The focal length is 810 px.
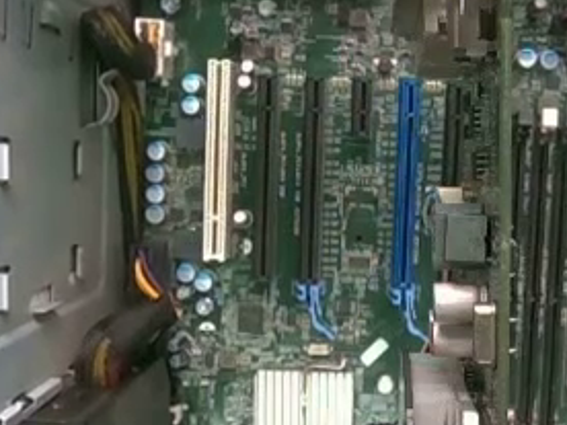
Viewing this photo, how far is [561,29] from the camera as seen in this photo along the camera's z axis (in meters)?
0.34

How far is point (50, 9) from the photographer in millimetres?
282

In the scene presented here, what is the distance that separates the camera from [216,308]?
36.8 centimetres

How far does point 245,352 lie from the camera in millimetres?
368

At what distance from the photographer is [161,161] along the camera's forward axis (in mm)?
364

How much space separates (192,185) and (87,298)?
0.07 meters

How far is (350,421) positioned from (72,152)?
0.542 feet

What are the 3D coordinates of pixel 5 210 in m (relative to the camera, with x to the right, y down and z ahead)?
(-0.082, -0.001, 0.255)

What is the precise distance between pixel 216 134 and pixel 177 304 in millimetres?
78

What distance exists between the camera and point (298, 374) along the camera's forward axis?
364mm

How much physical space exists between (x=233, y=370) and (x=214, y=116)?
114 millimetres

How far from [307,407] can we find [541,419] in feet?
0.35

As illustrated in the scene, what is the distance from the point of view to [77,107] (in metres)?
0.31

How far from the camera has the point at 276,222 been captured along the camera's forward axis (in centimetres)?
36.1

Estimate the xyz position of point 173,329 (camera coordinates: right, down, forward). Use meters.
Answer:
(-0.048, 0.052, 0.370)

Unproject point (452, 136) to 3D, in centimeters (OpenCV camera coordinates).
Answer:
(7.4, -3.3, 34.8)

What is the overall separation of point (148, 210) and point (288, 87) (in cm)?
8.1

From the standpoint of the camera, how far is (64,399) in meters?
0.28
